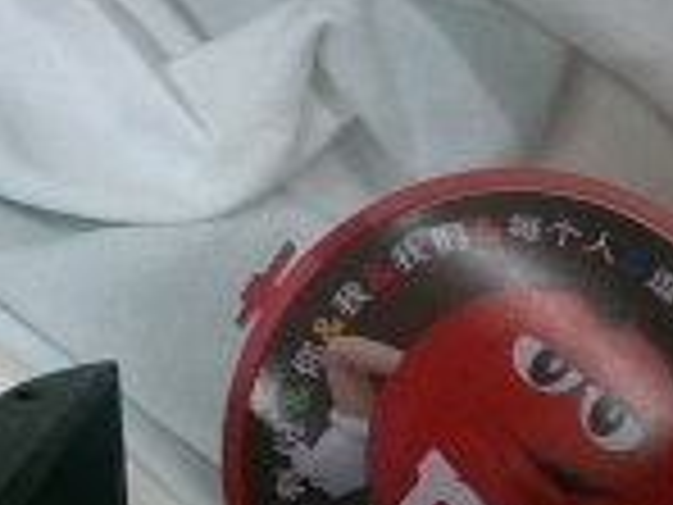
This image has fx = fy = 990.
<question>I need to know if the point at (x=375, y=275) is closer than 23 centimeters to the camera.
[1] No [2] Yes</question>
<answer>[2]</answer>
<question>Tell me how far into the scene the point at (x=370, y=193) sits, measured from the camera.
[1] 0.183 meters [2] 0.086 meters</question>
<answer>[1]</answer>
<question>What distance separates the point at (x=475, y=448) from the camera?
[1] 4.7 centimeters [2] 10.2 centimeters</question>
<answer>[2]</answer>
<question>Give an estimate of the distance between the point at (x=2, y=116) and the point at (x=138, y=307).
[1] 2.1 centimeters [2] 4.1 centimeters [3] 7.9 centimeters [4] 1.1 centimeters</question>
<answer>[2]</answer>
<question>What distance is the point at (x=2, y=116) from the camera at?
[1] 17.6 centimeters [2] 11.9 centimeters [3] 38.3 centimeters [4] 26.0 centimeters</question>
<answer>[1]</answer>
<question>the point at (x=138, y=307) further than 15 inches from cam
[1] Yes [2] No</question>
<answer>[2]</answer>
